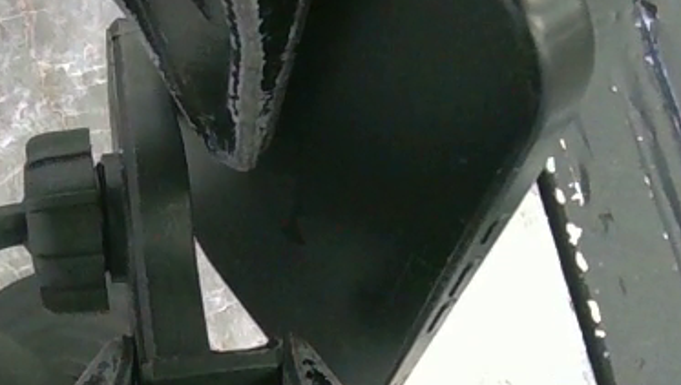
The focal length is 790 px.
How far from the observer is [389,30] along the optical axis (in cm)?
8.5

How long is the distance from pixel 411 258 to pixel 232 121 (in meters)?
0.031

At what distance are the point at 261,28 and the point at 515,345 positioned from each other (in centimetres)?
25.8

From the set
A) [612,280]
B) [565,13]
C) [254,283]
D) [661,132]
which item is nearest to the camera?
[565,13]

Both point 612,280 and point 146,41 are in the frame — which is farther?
point 612,280

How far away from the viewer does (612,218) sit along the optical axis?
0.345 metres

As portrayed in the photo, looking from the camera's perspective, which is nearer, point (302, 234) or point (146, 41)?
point (146, 41)

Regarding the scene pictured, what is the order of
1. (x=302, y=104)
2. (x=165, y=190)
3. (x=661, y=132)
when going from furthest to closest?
(x=661, y=132), (x=165, y=190), (x=302, y=104)

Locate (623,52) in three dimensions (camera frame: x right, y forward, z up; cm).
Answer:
(12.3, 37.6, 6.1)

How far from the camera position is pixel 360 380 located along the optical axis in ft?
0.512

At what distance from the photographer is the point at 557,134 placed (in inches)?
3.24

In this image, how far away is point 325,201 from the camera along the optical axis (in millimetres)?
122

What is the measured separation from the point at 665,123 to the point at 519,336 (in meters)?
0.118

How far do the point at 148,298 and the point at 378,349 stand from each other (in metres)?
0.042

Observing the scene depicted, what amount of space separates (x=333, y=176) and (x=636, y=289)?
0.827 ft

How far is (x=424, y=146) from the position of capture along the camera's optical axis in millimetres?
92

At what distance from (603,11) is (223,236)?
10.62 inches

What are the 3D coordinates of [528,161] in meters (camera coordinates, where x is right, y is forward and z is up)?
(0.018, 0.083, 0.003)

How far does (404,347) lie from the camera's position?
13.1 centimetres

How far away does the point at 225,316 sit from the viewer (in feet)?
1.033

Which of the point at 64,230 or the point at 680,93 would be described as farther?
the point at 680,93

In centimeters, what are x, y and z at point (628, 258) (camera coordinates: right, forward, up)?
(11.5, 33.9, -2.8)

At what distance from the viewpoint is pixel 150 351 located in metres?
0.119
